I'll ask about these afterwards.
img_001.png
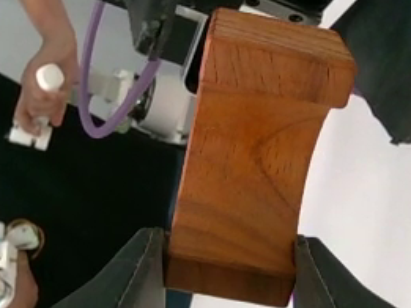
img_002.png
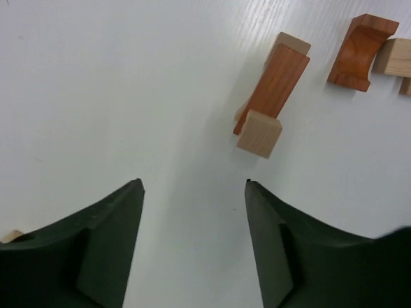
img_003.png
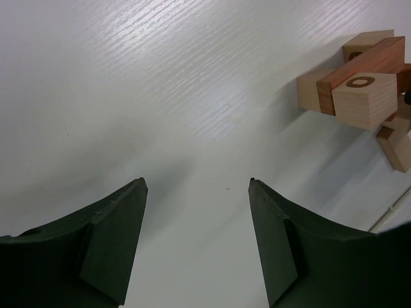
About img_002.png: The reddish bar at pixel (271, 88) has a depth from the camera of 24.1 centimetres.
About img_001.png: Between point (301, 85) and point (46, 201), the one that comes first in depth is point (301, 85).
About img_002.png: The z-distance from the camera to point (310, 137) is 29.4 centimetres.
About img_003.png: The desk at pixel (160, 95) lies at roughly 18.2 centimetres from the camera.
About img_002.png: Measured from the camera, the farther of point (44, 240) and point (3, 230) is point (3, 230).
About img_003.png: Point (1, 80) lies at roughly 14.0 centimetres from the camera.
